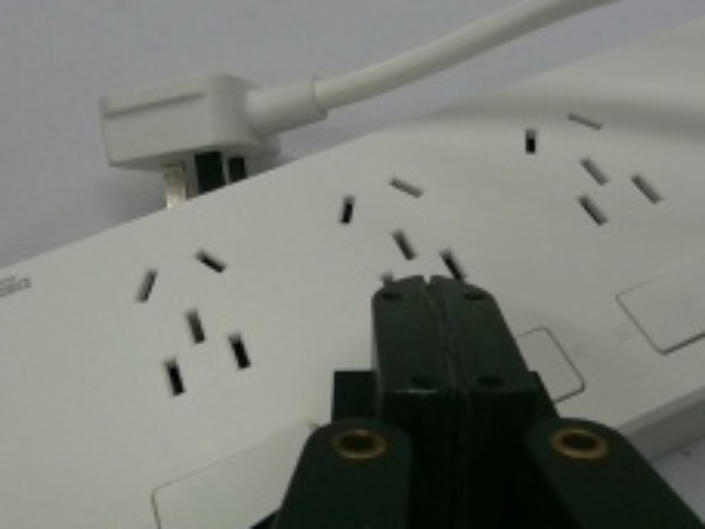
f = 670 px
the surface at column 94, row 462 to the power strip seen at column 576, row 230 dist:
9.8 centimeters
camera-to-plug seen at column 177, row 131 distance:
15.3 centimeters
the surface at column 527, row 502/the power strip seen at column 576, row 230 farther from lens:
the power strip seen at column 576, row 230
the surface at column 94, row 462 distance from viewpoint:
11.4 centimeters
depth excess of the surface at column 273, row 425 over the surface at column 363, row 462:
4.7 centimeters
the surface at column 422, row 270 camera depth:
13.0 centimeters
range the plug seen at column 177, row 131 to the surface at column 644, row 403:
11.1 centimeters
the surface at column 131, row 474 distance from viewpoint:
11.2 centimeters
